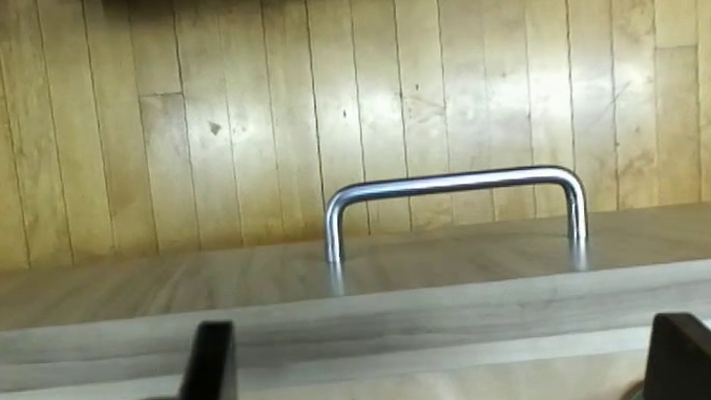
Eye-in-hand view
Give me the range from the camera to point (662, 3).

107.6 centimeters.

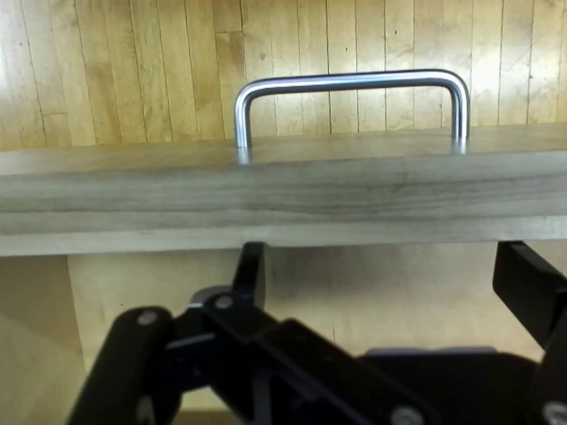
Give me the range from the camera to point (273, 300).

26.5 centimeters.

